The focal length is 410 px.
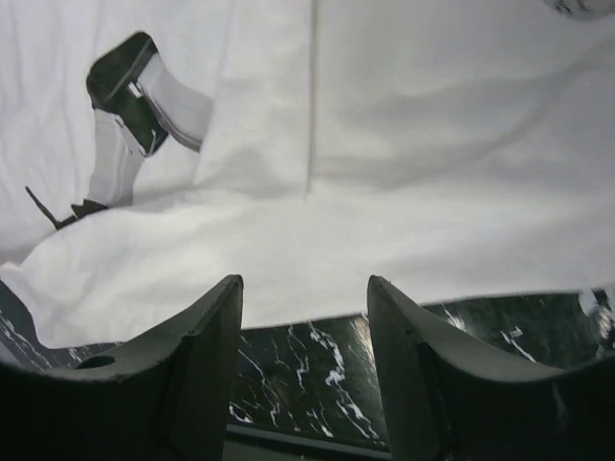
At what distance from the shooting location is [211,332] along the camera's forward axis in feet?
0.321

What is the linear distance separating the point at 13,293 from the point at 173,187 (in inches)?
16.42

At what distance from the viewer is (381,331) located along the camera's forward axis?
0.119 meters

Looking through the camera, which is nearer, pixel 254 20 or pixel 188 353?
pixel 188 353

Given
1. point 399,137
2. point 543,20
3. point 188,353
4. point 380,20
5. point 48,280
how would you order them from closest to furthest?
1. point 188,353
2. point 543,20
3. point 380,20
4. point 399,137
5. point 48,280

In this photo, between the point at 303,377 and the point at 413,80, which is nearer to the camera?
the point at 413,80

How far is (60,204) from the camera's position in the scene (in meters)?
0.357

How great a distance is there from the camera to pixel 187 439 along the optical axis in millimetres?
80

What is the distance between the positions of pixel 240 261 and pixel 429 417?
21.9cm

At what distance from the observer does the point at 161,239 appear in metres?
0.303

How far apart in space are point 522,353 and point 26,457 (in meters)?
0.240

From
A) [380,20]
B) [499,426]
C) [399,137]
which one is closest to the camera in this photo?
[499,426]

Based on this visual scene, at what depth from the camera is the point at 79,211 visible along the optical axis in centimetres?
34.9

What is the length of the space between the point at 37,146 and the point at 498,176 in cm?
33.6

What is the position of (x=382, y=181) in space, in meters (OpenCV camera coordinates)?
(0.038, -0.024, 0.206)

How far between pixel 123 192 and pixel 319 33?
19.8 cm

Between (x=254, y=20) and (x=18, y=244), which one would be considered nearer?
(x=254, y=20)

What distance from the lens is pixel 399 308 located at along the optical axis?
0.353 feet

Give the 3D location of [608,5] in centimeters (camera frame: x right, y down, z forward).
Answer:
(10.0, -7.5, 13.4)

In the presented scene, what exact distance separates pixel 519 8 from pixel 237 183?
0.162 m

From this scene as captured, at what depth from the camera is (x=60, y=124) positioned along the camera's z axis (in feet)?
0.971

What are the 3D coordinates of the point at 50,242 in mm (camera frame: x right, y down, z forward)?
(-241, 11, 382)

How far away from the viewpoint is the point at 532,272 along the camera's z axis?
0.195 metres
